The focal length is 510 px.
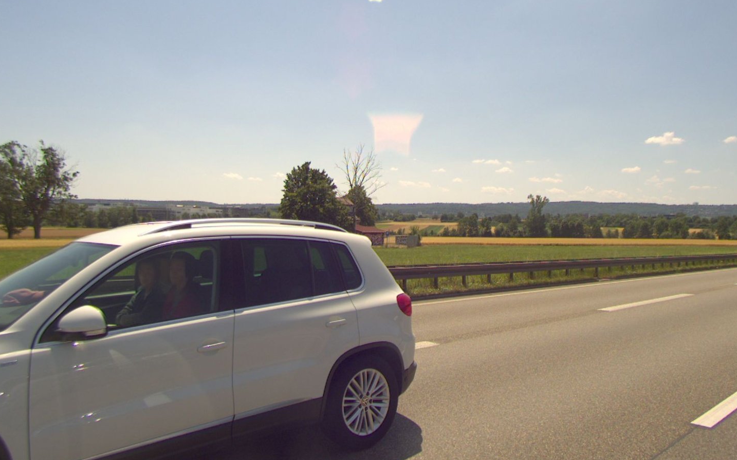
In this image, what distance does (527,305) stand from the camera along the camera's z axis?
1211 cm

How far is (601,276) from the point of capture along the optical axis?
858 inches

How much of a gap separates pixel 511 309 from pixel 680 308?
13.2 ft

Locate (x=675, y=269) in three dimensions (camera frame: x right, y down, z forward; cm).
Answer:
(1582, 197, 2665)

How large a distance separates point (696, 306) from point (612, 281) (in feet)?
24.6

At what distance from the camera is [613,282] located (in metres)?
19.3

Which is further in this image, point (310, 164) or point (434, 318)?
point (310, 164)

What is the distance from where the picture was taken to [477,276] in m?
16.9

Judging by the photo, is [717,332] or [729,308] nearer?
[717,332]

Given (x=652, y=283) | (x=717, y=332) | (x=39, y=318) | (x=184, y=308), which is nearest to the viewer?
(x=39, y=318)

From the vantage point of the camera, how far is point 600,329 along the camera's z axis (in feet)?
28.9

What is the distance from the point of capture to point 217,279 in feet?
9.95

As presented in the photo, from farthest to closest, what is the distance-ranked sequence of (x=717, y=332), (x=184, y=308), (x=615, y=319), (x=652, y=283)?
(x=652, y=283)
(x=615, y=319)
(x=717, y=332)
(x=184, y=308)

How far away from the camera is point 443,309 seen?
37.1 feet

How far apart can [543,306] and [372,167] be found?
6530 cm

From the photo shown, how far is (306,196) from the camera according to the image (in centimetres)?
7942

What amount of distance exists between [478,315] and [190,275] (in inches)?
323

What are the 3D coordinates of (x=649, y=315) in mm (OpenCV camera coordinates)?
(5755, 1695, 10565)

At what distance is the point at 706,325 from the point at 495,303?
4.32m

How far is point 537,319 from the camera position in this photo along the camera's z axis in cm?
989

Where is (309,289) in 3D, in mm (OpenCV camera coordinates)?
(-410, 392, 3510)

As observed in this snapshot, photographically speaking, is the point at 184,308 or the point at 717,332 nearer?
the point at 184,308

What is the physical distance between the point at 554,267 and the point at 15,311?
18026 mm
